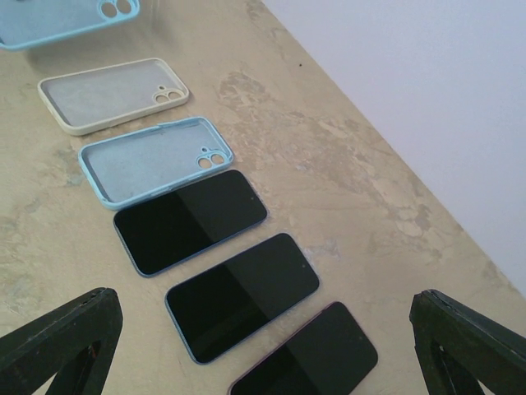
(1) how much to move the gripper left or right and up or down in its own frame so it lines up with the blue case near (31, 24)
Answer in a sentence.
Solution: In the gripper's own frame, pointing the fingers straight at the blue case near (31, 24) calls for a shift of 23.6 centimeters to the left and 8.6 centimeters up.
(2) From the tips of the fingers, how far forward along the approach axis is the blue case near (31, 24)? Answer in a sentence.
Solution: The gripper's remaining advance to be level with the blue case near (31, 24) is 28.7 centimeters.
